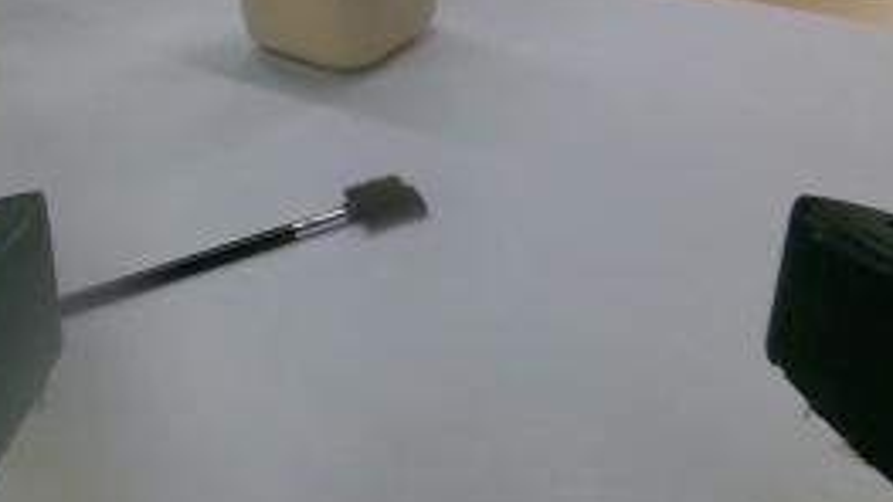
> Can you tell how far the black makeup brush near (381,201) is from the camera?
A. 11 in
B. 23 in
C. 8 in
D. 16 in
A
